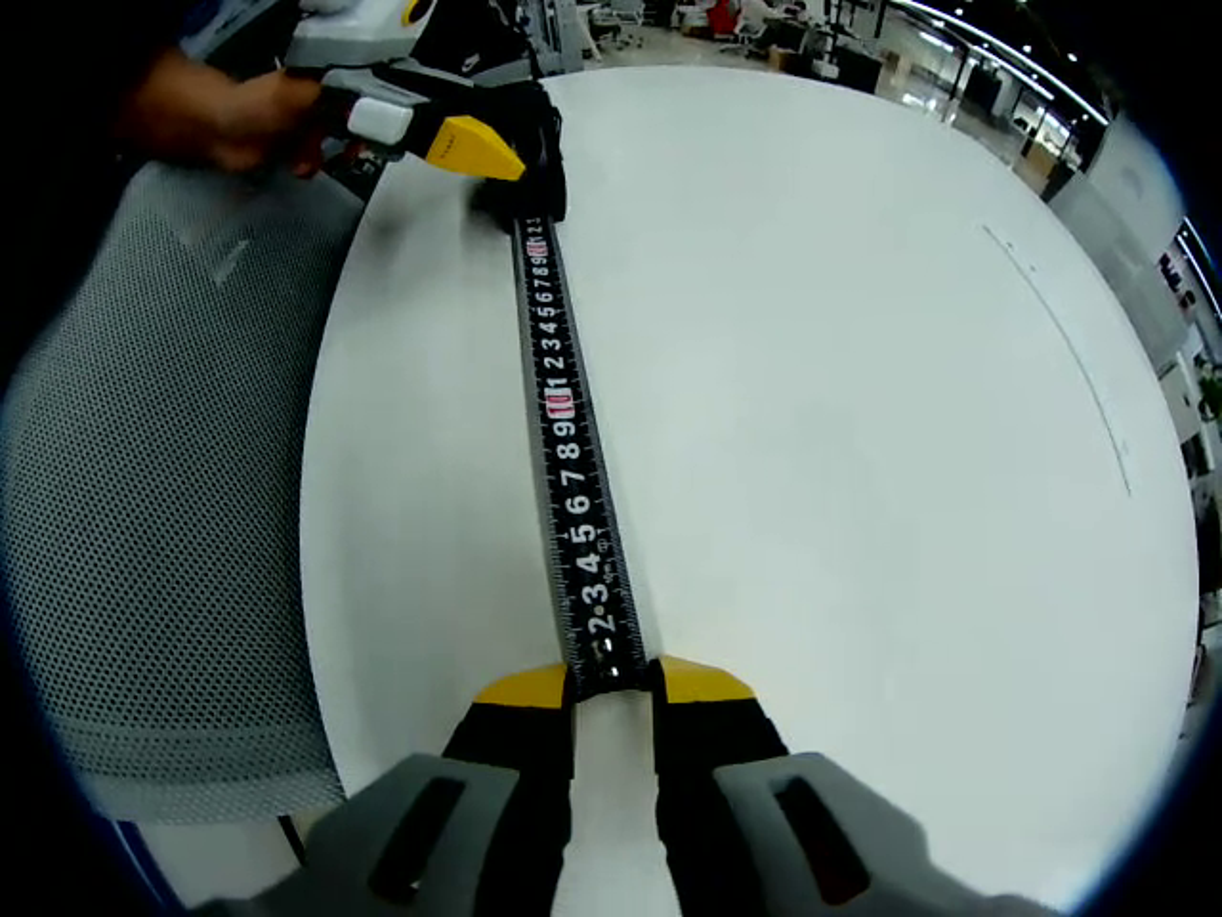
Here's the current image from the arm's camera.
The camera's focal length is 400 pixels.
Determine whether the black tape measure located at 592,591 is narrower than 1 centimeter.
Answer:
No
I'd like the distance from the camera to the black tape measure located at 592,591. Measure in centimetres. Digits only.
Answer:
12
